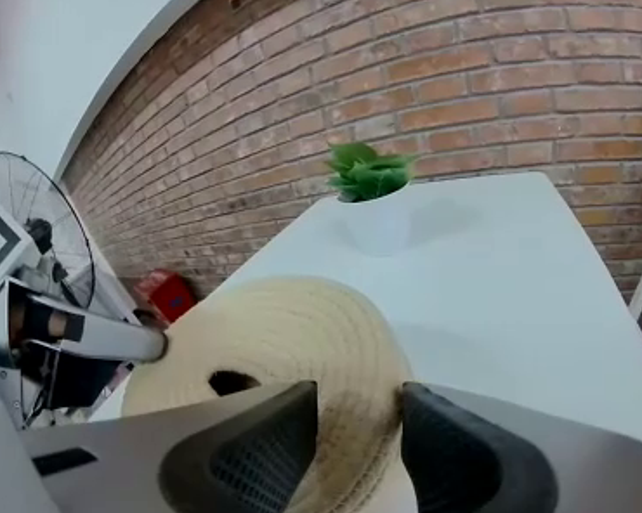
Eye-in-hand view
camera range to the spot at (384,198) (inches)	13
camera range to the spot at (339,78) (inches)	23
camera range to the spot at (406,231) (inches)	15
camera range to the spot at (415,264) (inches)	14
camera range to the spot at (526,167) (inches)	20
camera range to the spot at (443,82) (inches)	19
